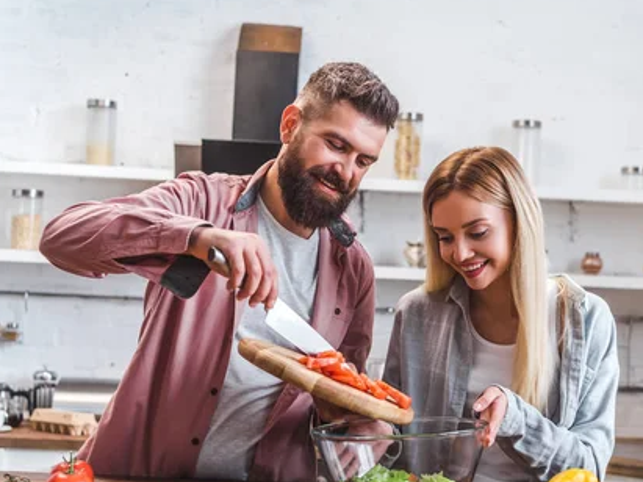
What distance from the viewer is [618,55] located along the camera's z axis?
504 centimetres

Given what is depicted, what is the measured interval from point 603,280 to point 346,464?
9.16 feet

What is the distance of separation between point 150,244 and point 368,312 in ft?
2.49

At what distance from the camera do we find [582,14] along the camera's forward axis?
5.05 m

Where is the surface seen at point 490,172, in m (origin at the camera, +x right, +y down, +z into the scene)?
(0.39, -0.16, 2.52)

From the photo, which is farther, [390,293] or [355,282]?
[390,293]

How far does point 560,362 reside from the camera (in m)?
2.50

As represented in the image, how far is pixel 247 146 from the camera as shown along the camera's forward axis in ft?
14.0

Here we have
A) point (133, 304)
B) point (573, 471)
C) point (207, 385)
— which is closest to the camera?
point (573, 471)

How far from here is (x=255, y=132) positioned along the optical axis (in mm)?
4613

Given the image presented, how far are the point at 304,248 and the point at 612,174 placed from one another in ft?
8.95

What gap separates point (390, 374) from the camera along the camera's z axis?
2.73 metres

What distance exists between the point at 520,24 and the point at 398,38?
567 millimetres

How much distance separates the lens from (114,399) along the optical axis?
2.55 meters

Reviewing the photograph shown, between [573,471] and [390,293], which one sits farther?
[390,293]

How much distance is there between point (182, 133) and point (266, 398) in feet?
8.39

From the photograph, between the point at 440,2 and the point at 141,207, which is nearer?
the point at 141,207

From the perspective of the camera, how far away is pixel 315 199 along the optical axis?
8.17ft

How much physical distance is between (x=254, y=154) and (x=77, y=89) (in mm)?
1087

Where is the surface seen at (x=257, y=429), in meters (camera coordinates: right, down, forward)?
(-0.15, 0.43, 2.54)

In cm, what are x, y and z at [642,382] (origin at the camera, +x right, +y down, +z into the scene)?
(146, 64, 498)

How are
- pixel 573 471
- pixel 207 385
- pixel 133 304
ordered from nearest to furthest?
pixel 573 471 < pixel 207 385 < pixel 133 304

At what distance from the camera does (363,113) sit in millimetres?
2456
